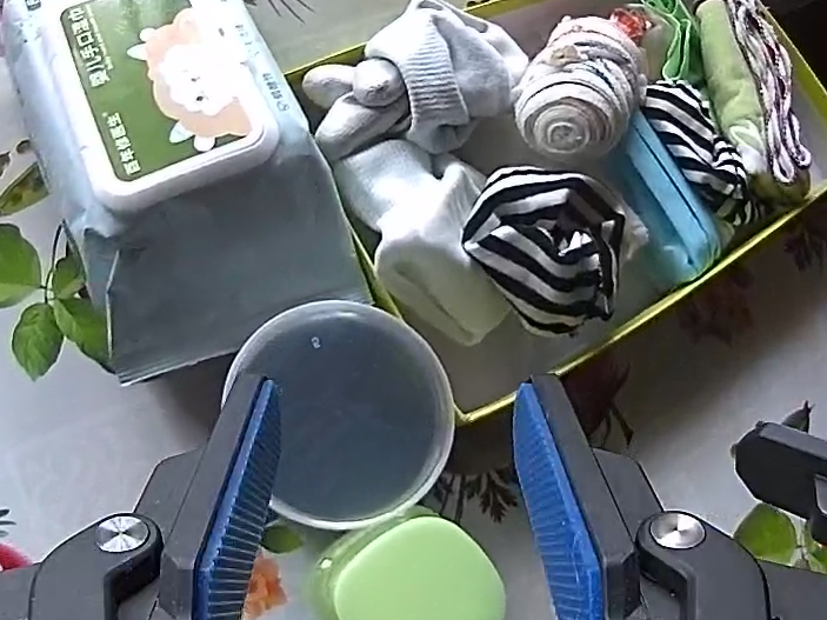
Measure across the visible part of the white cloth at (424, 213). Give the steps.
Actual span: about 8.2 cm
Endpoints: (391, 139), (481, 339)
Span in pixels = sqrt((481 - 391)^2 + (339 - 139)^2) = 219 px
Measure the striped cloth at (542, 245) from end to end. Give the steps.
Actual span: about 5.7 cm
Endpoints: (528, 325), (556, 171)
Span in pixels = sqrt((556 - 528)^2 + (325 - 171)^2) = 157 px
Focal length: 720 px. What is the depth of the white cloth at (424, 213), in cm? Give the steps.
Distance from the camera = focal length * actual span / span in pixels = 720 * 8.2 / 219 = 27.0 cm
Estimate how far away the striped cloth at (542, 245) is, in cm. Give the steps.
Distance from the camera = focal length * actual span / span in pixels = 720 * 5.7 / 157 = 26.1 cm
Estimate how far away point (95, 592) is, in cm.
6.8
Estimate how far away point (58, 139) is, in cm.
22.9
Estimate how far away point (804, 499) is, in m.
0.12
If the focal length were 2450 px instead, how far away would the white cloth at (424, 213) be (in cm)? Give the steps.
Distance from the camera = focal length * actual span / span in pixels = 2450 * 8.2 / 219 = 91.7 cm
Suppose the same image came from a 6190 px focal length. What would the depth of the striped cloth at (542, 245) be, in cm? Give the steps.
Distance from the camera = focal length * actual span / span in pixels = 6190 * 5.7 / 157 = 224.7 cm
